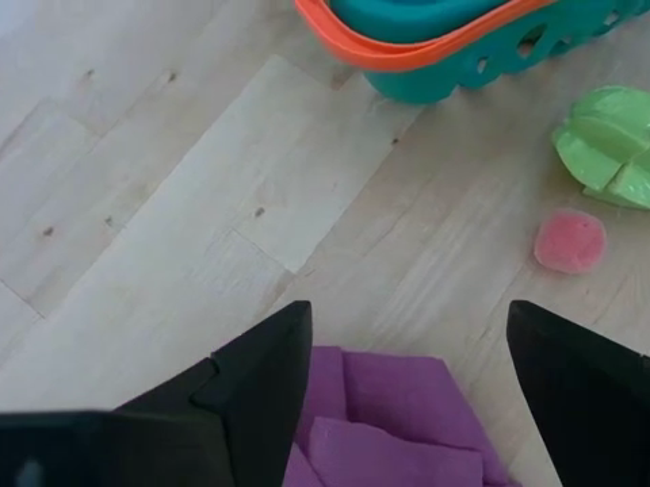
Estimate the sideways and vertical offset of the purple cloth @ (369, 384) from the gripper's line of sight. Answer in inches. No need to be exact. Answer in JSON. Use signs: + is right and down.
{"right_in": -1, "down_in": 3}
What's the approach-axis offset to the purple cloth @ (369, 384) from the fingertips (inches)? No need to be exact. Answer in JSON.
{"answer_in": 3}
